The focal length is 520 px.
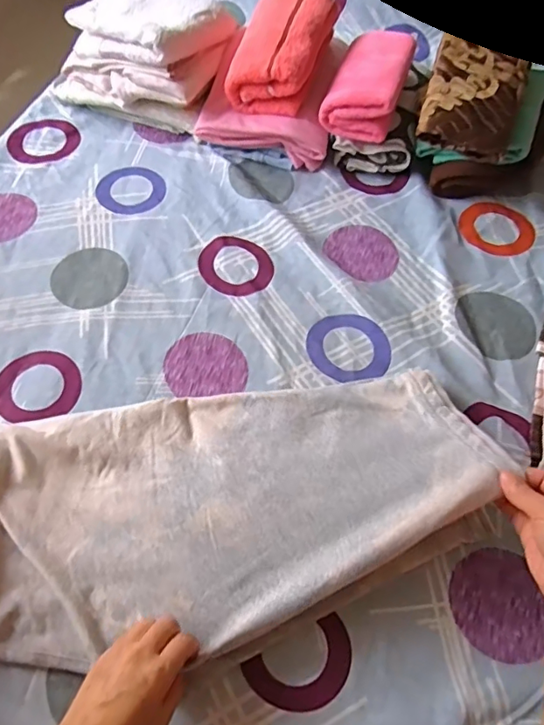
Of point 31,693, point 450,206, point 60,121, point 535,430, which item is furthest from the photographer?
point 60,121

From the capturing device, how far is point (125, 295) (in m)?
0.624

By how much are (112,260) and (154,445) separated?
0.868 feet

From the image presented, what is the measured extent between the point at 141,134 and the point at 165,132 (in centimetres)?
3.7

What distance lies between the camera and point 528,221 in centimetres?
67.8

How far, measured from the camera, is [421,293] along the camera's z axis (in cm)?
63.0

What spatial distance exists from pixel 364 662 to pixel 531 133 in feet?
2.039

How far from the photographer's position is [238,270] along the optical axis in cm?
64.5

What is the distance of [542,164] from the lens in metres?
0.717

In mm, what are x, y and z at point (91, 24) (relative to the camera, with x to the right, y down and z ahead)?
(-241, -451, 697)

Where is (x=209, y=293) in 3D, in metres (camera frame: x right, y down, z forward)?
(-0.075, -0.083, 0.628)

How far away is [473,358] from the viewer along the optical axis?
584 millimetres

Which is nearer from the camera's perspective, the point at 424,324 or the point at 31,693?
the point at 31,693

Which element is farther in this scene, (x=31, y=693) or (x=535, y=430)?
(x=535, y=430)

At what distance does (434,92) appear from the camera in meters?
0.629

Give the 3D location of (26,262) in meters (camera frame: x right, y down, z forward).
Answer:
(-0.305, -0.124, 0.649)

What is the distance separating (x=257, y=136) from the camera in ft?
2.335

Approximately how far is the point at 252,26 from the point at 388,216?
12.38 inches

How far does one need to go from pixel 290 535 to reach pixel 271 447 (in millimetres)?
83

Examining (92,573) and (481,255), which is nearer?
(92,573)

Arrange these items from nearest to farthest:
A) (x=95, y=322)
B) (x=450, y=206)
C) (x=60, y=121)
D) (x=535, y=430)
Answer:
(x=535, y=430) → (x=95, y=322) → (x=450, y=206) → (x=60, y=121)

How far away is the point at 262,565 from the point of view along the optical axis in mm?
451

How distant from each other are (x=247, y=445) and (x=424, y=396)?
0.185 metres
